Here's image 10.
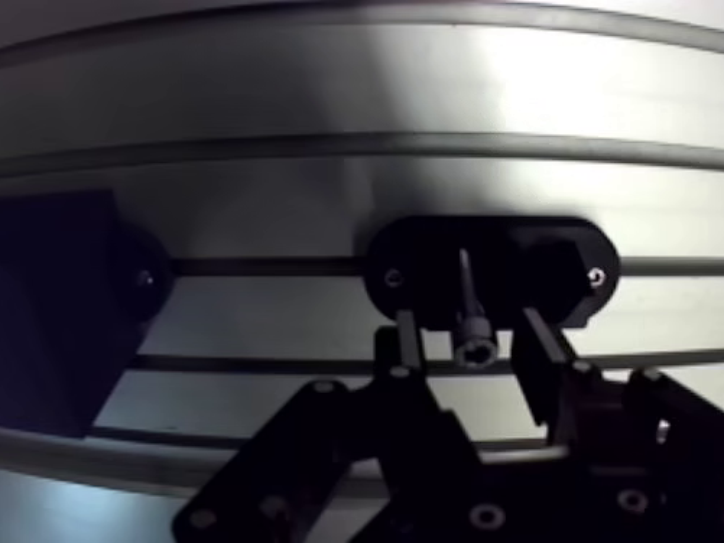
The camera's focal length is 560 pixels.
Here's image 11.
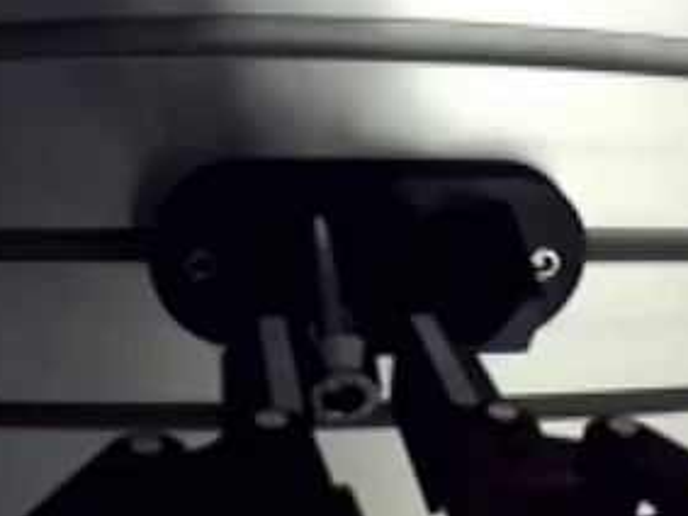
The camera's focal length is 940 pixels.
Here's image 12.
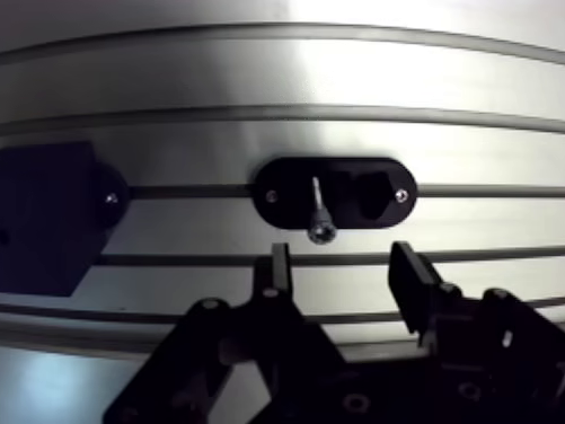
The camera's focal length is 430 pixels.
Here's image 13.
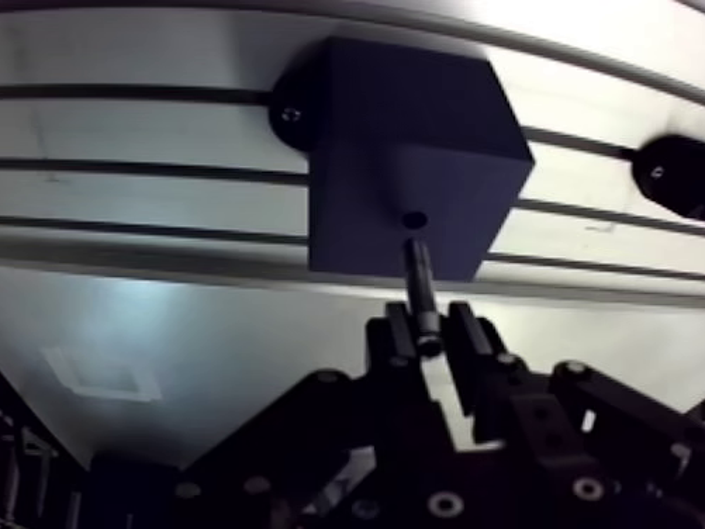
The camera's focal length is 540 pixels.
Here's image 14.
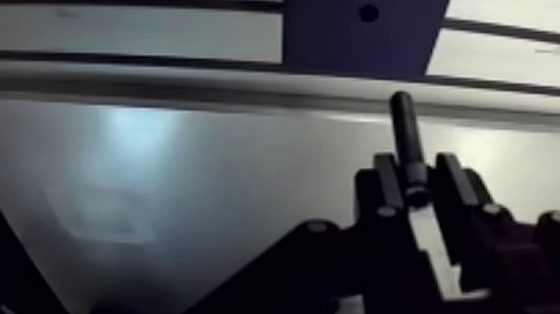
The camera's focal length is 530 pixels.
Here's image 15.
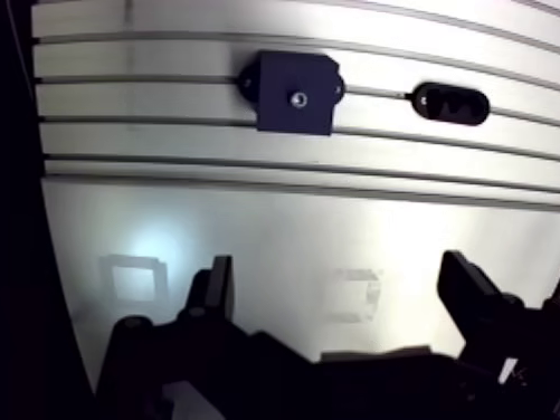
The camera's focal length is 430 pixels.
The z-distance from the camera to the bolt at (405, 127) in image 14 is 18.5 centimetres.
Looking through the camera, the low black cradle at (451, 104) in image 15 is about 44.9 centimetres away.
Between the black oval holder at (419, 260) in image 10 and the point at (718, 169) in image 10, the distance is 13.7 centimetres.
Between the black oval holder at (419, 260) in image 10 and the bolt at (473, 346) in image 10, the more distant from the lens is the black oval holder.
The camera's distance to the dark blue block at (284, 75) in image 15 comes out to 39.2 centimetres.
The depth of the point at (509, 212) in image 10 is 20.9 centimetres.
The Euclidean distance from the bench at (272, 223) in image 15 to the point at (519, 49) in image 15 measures 38.8 centimetres.
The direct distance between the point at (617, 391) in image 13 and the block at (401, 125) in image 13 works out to 11.3 centimetres.
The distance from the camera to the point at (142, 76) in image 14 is 36.1 centimetres.
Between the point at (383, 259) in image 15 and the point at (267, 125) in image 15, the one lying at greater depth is the point at (383, 259) in image 15.
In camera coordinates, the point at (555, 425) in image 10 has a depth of 13.3 centimetres.
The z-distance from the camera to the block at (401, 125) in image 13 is 18.4 centimetres.
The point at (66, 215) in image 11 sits 20.8 centimetres from the camera.
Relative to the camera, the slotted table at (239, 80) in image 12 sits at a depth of 24.7 centimetres.
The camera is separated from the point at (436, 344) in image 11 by 16.6 centimetres.
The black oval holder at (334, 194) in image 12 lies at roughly 26.6 centimetres from the camera.
